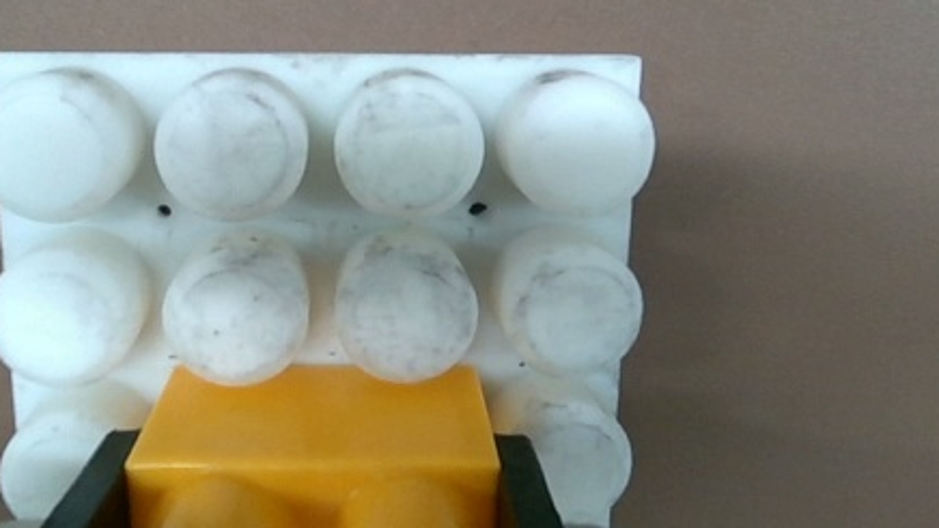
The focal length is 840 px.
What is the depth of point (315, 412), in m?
0.146
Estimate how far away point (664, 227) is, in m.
0.181
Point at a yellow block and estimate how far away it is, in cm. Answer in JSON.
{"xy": [313, 494], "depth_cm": 13.0}
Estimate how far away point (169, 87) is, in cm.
16.2
